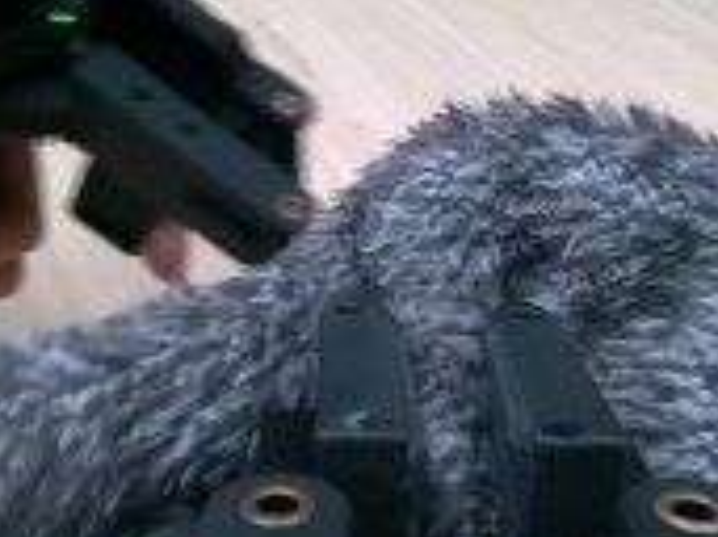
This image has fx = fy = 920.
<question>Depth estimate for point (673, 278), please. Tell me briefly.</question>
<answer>It's roughly 9.6 cm from the lens.</answer>
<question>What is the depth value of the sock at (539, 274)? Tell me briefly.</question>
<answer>It's about 9.6 cm away.</answer>
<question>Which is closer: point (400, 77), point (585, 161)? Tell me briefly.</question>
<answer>Point (585, 161) is nearer the lens.</answer>
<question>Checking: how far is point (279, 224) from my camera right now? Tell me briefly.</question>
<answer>16.4 cm from the camera.</answer>
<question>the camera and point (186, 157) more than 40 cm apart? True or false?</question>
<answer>false</answer>
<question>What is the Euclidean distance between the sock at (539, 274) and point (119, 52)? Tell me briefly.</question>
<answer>11.1 cm or so.</answer>
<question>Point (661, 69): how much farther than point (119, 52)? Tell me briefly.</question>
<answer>I'd say 28.6 cm.</answer>
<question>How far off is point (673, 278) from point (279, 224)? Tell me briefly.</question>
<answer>8.4 cm or so.</answer>
